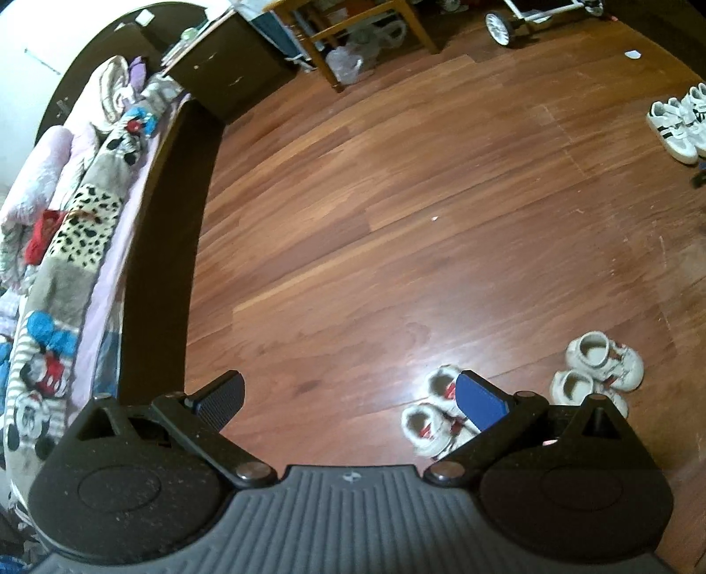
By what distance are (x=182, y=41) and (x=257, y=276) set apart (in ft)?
4.311

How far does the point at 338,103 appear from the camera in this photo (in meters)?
1.016

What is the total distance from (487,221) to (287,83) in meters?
1.287

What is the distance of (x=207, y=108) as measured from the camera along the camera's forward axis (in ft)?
4.550

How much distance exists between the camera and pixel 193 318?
3.141 feet

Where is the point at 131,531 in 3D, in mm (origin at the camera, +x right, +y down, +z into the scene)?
(-36, 39, 35)

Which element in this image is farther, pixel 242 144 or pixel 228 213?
pixel 242 144

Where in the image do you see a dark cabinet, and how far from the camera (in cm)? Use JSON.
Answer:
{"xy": [230, 71], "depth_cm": 122.4}

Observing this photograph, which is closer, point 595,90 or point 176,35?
point 595,90

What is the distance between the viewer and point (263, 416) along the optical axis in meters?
0.676

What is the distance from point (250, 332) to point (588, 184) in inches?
32.45

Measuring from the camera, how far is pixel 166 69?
3.710 ft

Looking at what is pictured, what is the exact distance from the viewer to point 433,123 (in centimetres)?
74.9

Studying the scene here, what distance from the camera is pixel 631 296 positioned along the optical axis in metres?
0.389

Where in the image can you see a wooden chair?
(359, 21)

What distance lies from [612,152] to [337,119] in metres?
0.811

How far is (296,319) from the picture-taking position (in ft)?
2.399

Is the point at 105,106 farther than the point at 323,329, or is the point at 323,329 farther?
the point at 105,106

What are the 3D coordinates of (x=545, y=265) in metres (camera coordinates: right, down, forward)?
(0.332, -0.048, 0.492)

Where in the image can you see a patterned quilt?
(66, 247)
